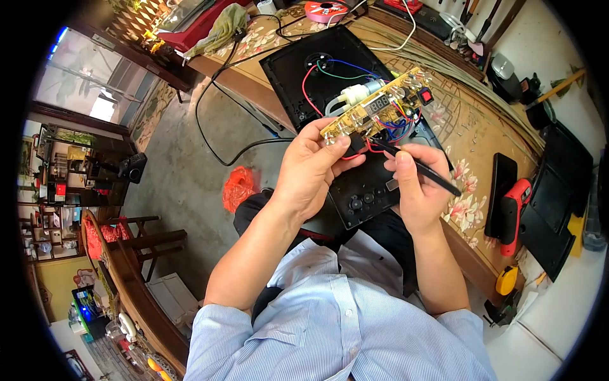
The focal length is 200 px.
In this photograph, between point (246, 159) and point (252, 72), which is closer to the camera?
point (252, 72)

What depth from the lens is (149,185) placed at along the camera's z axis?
4.221 feet

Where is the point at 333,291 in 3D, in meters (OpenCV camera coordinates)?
(0.026, 0.149, 0.274)

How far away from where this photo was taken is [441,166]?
0.18 m

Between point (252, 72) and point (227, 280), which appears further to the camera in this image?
point (252, 72)

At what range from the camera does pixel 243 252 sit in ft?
0.80

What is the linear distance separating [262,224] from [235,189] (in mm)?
946

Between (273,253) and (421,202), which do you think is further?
(273,253)

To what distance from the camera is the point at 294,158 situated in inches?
8.75

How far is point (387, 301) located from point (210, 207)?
4.033 feet

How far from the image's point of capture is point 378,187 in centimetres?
28.1

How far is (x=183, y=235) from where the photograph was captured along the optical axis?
47.06 inches

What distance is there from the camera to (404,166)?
0.621ft

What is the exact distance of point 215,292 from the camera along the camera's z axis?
24.3 centimetres

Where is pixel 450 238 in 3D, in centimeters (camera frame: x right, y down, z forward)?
(23.6, 7.6, 27.8)

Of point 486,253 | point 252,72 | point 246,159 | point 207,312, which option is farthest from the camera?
point 246,159

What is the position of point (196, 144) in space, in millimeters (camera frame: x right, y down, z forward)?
(-891, -377, 1227)

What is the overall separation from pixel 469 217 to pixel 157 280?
1842 mm

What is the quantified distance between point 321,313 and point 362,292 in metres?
0.07

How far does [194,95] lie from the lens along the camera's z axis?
4.086ft

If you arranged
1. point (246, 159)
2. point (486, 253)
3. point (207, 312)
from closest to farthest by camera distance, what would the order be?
1. point (207, 312)
2. point (486, 253)
3. point (246, 159)

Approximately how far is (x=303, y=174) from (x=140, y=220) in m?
1.65

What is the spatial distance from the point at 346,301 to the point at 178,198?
1476mm
